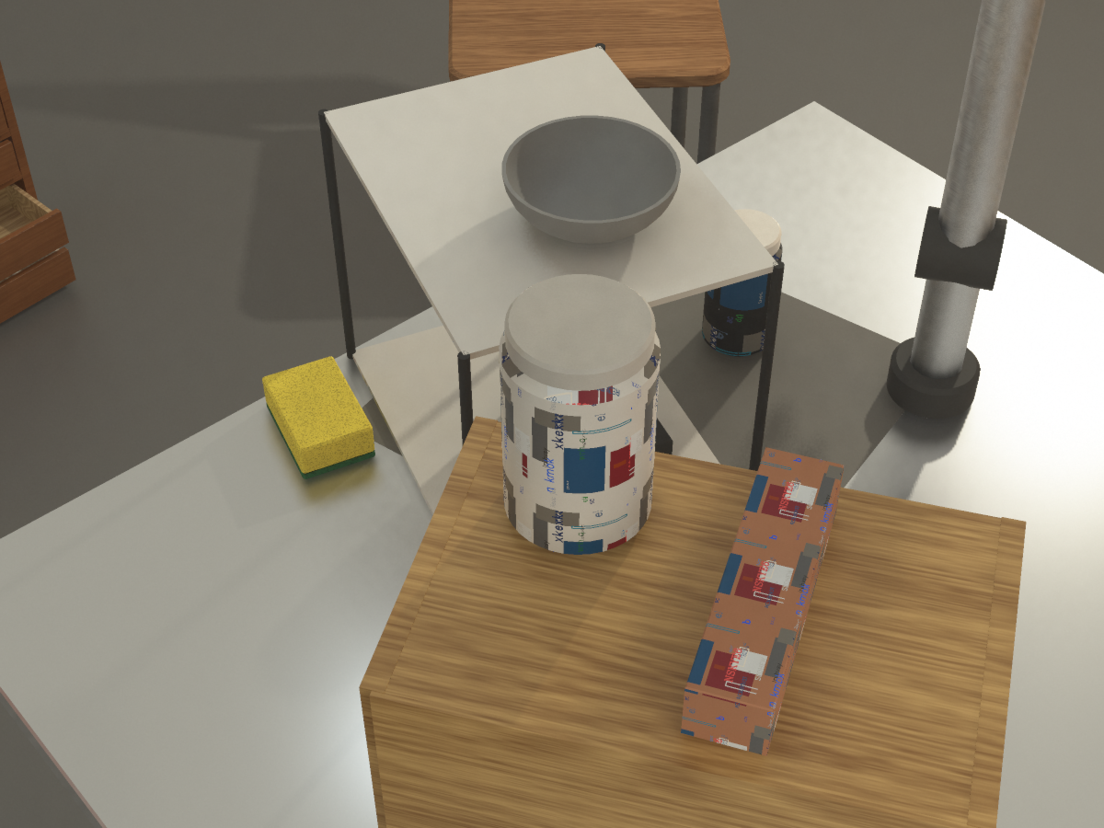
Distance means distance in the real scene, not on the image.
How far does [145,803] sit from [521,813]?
14.34 inches

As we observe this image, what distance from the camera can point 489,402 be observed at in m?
1.454

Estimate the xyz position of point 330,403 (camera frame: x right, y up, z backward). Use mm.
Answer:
(-184, 9, -1413)

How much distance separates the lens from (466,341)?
113.5 centimetres

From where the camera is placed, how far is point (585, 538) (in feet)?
3.107

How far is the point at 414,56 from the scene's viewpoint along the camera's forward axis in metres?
3.486

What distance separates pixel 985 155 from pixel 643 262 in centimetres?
28.5

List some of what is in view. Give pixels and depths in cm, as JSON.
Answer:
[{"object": "bowl", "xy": [591, 178], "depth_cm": 125.3}, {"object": "sponge", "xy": [318, 417], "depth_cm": 140.1}]

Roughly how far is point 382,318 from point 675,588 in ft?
6.612

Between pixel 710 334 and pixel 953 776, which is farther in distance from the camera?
pixel 710 334

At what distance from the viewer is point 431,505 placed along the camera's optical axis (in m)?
1.370

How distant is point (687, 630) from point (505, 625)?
9.9 centimetres

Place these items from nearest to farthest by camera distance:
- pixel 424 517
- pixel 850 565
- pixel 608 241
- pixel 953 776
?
pixel 953 776 < pixel 850 565 < pixel 608 241 < pixel 424 517

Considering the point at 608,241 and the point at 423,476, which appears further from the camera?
the point at 423,476

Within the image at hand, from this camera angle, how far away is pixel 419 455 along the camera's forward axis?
141.0 cm

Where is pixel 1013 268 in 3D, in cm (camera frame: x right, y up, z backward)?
(43.0, 13.6, -158.9)

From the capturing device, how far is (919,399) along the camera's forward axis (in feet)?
4.697

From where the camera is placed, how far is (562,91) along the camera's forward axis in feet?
4.404
